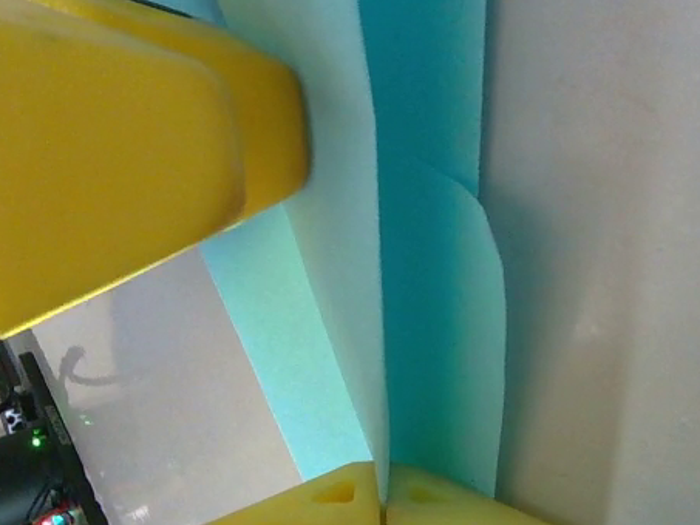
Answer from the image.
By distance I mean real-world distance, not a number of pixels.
[INFO] measured distance the spot at (584, 374) to the spot at (84, 513): 39.2 centimetres
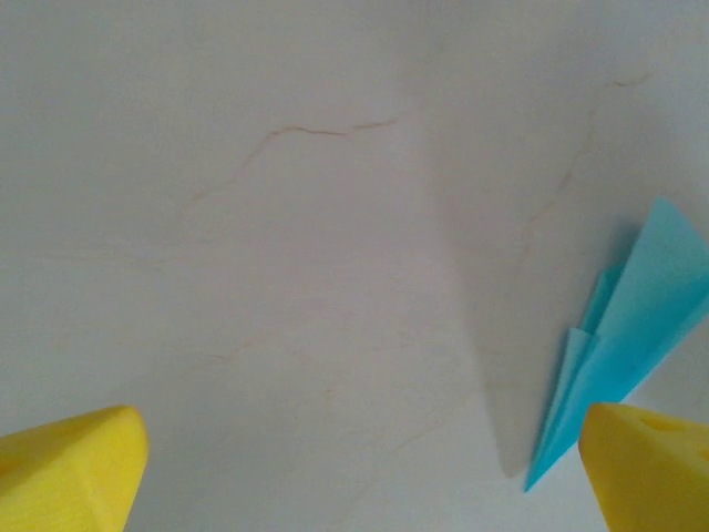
[INFO] measured distance the spot at (629, 201) to the spot at (682, 334): 9.2 centimetres
